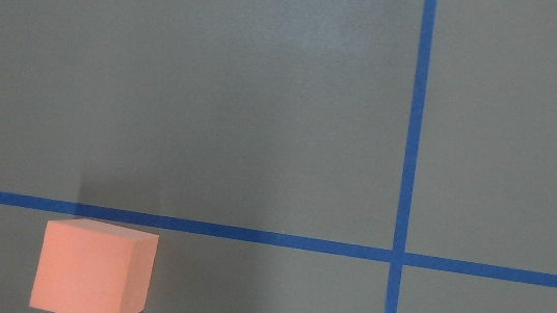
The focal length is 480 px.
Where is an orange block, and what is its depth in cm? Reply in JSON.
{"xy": [96, 263], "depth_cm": 32.8}
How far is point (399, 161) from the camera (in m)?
0.387
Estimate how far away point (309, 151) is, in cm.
38.9
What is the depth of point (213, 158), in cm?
39.0
